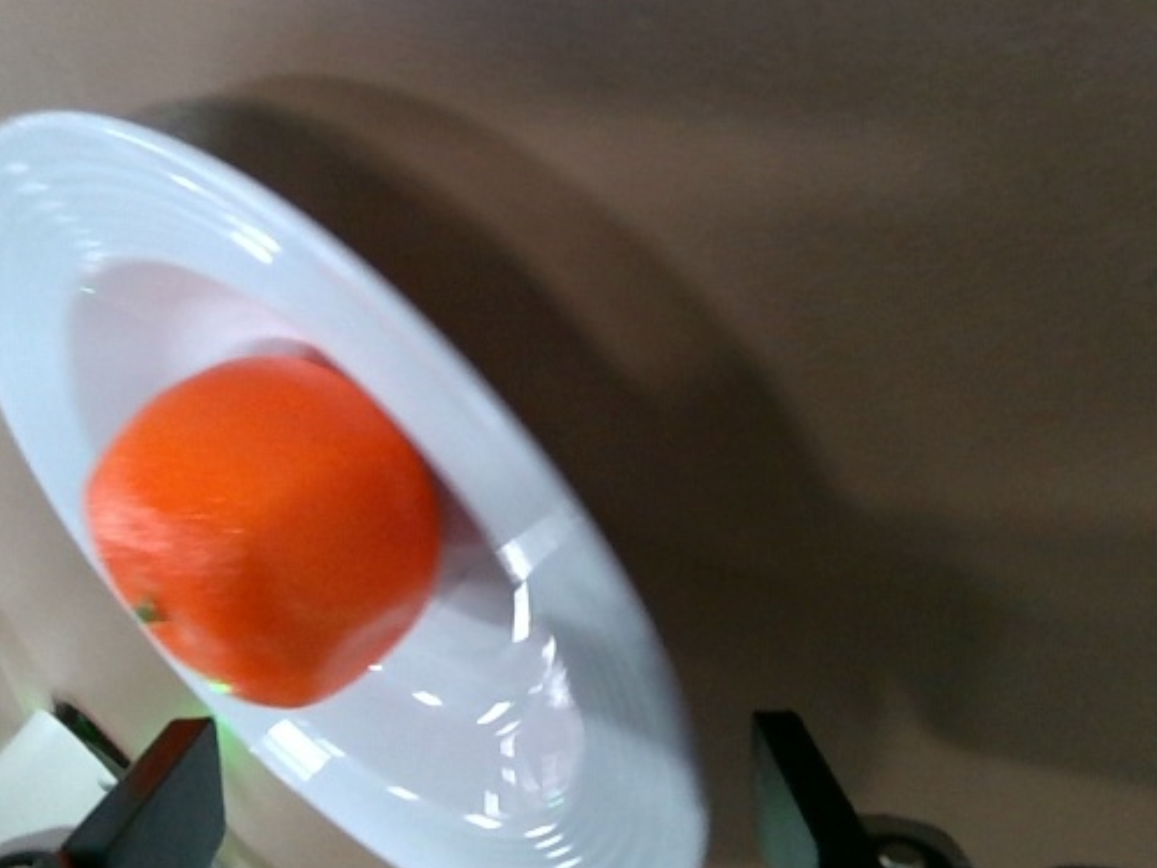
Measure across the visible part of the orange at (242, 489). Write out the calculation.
Real size ≈ 6.7 cm
Edges: (164, 393), (379, 659)
Size in pixels = √((379 - 164)² + (659 - 393)²) = 342 px
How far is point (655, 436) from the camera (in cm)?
15.8
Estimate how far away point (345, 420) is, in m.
0.168
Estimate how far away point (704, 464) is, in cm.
15.5
